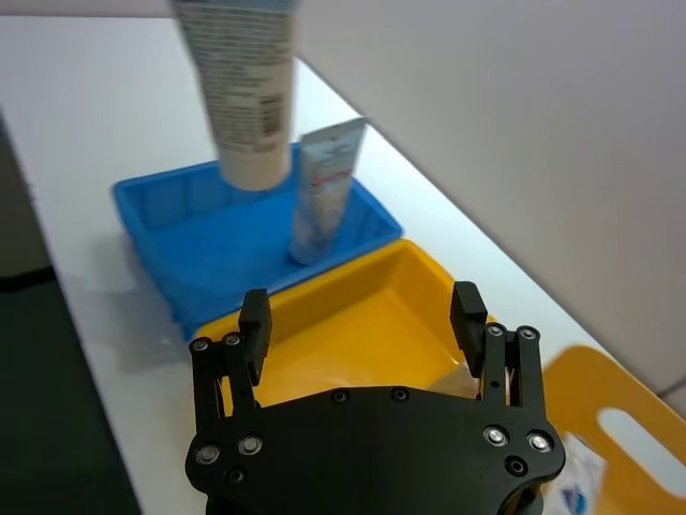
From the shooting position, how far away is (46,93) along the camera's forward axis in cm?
57.5

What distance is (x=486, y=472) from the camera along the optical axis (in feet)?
0.31

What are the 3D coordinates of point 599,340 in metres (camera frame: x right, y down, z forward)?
(0.327, 0.108, 0.536)

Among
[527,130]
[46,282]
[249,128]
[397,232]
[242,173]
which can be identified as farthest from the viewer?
[46,282]

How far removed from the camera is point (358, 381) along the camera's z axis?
390 millimetres

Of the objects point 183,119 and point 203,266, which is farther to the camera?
point 183,119

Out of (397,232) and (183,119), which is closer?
(397,232)

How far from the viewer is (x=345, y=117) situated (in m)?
0.70

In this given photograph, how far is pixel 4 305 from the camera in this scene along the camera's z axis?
103.0 cm

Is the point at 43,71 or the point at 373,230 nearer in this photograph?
the point at 373,230

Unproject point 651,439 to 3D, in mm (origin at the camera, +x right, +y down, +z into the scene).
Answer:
(320, 191, 436)

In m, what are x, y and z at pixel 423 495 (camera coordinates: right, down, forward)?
(0.017, 0.052, 0.091)

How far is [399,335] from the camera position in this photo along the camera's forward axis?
1.420 ft

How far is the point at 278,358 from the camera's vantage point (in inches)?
15.27

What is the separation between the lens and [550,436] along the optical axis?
4.12 inches

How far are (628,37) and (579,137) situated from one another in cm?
10.7

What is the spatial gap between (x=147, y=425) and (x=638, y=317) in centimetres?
53.0

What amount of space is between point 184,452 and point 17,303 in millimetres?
992

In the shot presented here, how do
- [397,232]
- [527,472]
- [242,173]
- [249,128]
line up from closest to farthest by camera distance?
[527,472], [249,128], [242,173], [397,232]

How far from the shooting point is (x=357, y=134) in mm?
345

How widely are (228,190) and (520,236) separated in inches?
15.67

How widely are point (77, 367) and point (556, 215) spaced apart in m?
1.04

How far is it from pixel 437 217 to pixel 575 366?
0.32 metres
